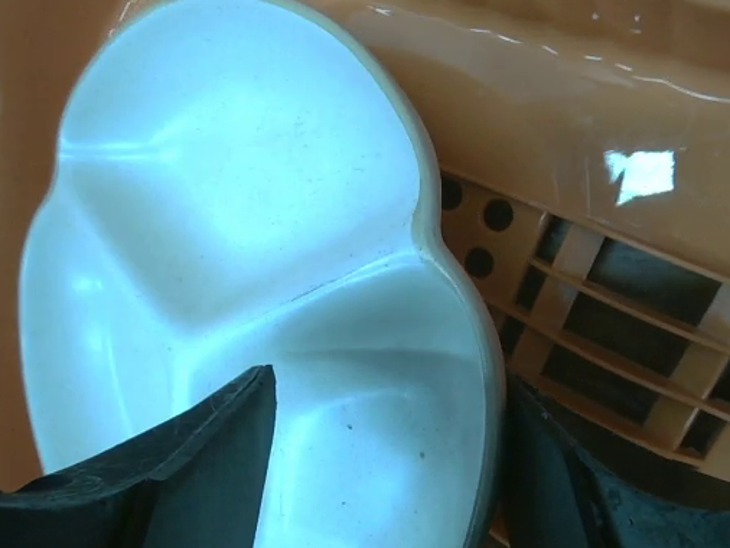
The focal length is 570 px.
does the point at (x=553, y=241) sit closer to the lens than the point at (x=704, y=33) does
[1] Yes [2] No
[2]
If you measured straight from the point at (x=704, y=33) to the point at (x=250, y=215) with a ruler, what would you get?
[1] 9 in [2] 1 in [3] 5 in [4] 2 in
[3]
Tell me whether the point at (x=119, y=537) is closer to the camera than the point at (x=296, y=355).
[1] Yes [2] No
[1]
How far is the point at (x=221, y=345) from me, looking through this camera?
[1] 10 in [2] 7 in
[2]
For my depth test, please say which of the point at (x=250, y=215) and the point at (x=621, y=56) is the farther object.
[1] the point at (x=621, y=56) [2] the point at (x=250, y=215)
[2]
